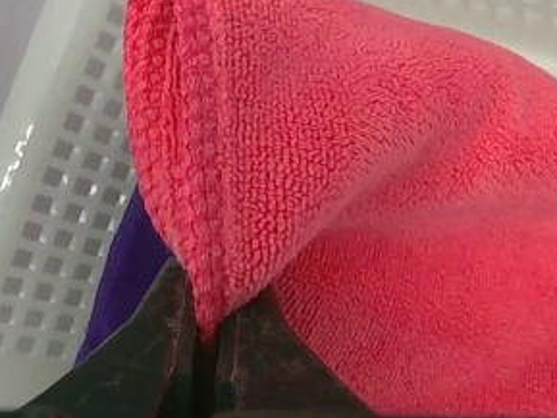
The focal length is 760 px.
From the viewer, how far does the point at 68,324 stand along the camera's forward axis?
0.913 ft

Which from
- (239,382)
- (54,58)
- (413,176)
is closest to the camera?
(239,382)

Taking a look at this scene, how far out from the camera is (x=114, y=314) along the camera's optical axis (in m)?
0.267

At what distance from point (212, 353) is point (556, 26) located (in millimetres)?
223

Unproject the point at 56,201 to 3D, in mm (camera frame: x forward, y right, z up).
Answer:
(263, -78, 3)

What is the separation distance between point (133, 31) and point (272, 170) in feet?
0.123

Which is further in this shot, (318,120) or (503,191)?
(503,191)

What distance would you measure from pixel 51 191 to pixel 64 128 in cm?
2.3

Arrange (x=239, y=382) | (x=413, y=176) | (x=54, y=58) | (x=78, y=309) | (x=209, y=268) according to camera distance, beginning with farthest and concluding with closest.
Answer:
(x=78, y=309), (x=54, y=58), (x=413, y=176), (x=209, y=268), (x=239, y=382)

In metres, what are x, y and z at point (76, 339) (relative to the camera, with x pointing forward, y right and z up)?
(0.281, -0.076, -0.049)

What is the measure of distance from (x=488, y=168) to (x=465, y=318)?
1.42 inches

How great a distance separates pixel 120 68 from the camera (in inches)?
10.56

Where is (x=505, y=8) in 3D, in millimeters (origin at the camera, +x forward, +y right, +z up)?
(278, 83, 74)

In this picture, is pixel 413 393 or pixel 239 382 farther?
pixel 413 393

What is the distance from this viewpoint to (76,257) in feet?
0.899

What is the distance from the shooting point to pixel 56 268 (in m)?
0.271

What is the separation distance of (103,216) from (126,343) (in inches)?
7.40

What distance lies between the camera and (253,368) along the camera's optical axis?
89mm

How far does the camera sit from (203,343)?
9.9 centimetres

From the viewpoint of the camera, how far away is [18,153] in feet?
0.825

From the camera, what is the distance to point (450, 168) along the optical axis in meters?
0.161

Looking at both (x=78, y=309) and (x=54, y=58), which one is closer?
(x=54, y=58)

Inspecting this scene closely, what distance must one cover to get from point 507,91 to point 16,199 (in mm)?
165
